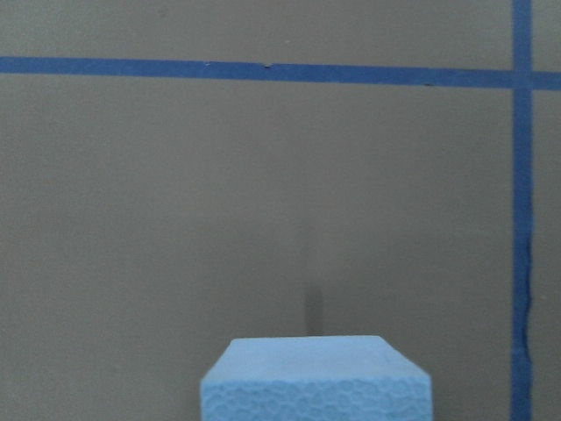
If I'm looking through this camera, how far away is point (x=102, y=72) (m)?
Roughly 0.229 meters.
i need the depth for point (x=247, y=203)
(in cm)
Roughly 21.6 centimeters.
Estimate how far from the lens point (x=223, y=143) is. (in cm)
Roughly 22.1 centimeters.
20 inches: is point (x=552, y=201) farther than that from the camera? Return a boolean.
False
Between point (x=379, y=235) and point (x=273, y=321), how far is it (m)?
Roughly 0.070 meters.
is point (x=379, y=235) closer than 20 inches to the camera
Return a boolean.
True
